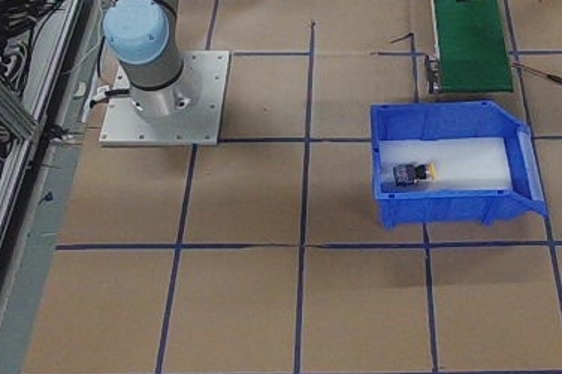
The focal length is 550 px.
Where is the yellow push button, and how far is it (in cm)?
(404, 174), 107.3 cm
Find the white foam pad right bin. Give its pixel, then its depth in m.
(462, 165), 1.112 m
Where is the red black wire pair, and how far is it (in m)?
(547, 75), 1.259 m
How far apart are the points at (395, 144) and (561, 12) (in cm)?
57.9
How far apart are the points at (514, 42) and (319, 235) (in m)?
0.660
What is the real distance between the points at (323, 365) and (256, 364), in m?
0.117
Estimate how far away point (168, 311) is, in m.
1.002
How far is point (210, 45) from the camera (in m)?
1.309
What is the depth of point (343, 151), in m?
1.164
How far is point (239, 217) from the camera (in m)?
1.092
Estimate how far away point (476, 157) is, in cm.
111.7
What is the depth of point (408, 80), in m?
1.259
